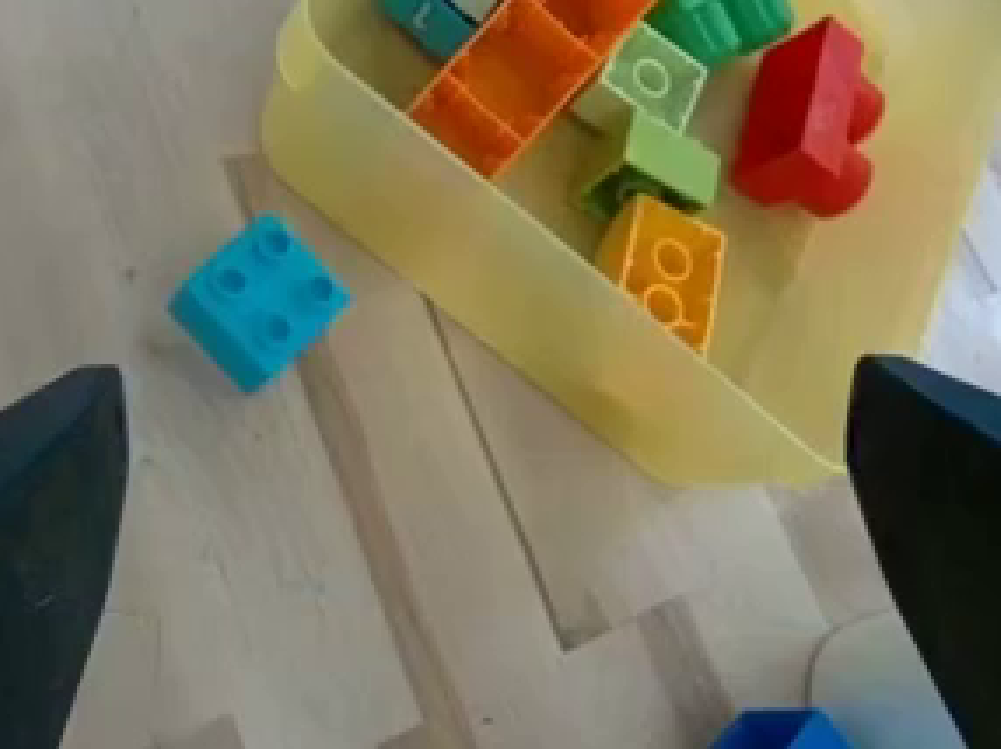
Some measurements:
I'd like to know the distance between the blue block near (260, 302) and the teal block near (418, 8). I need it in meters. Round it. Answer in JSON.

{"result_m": 0.11}

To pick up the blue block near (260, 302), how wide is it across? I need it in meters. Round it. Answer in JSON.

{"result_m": 0.03}

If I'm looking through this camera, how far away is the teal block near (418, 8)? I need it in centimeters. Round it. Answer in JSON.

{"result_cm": 34}

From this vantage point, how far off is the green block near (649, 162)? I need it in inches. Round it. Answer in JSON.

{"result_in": 13}

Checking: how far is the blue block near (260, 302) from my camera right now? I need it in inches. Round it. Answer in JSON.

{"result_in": 11}

